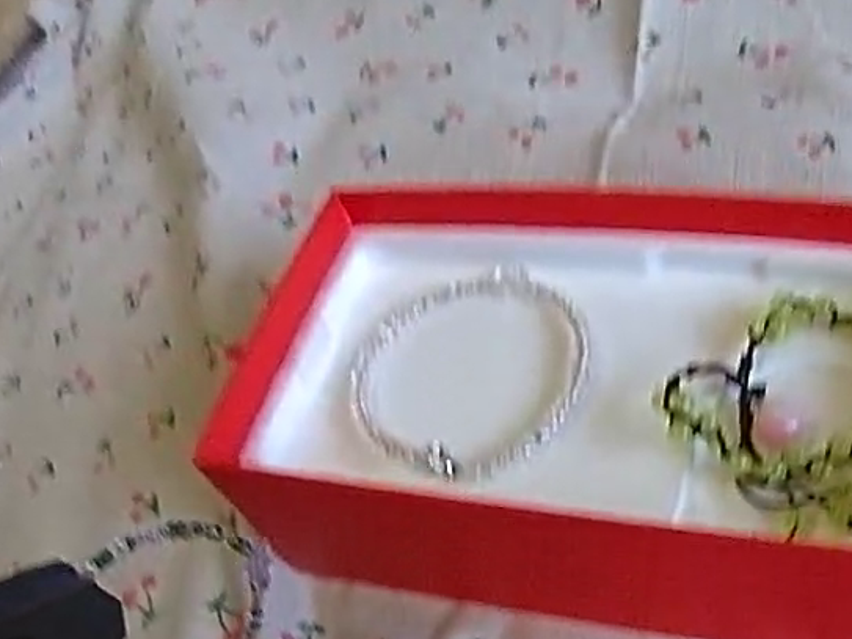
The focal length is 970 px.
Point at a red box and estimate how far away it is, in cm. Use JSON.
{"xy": [769, 592], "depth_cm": 19.4}
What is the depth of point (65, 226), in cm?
38.0
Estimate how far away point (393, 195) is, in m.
0.25
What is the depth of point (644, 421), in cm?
22.2
